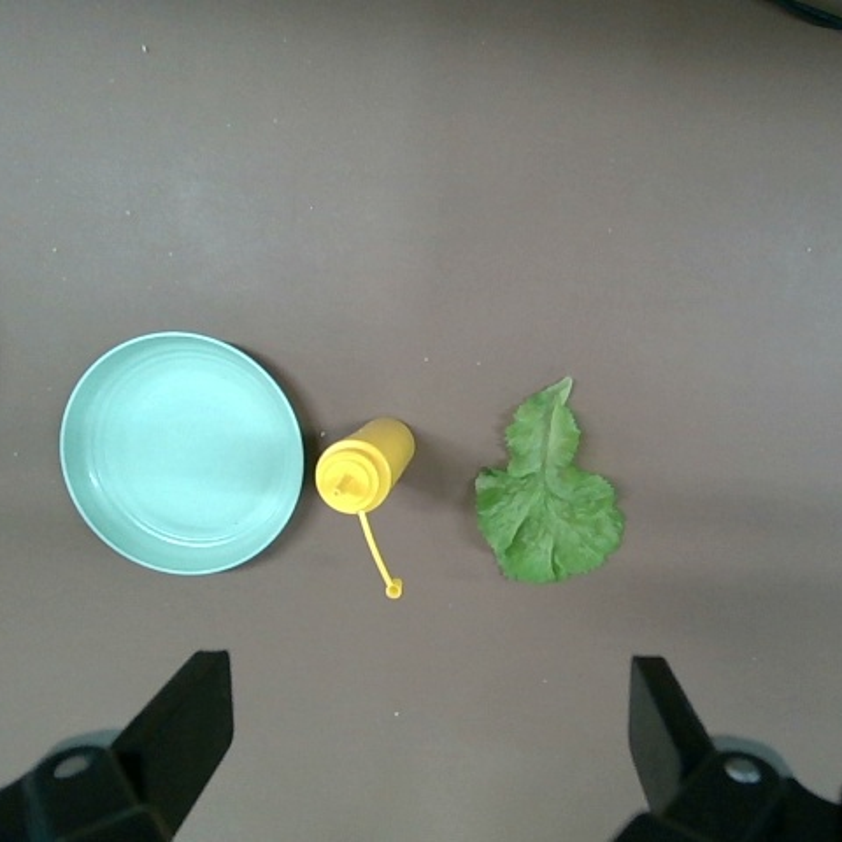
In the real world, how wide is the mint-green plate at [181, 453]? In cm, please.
19.9 centimetres
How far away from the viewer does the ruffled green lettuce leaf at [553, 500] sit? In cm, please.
55.7 centimetres
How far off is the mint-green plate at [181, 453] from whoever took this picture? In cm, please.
56.1 centimetres
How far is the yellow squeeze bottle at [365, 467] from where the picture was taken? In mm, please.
415 millimetres
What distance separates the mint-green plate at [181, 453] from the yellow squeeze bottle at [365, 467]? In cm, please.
23.1 centimetres
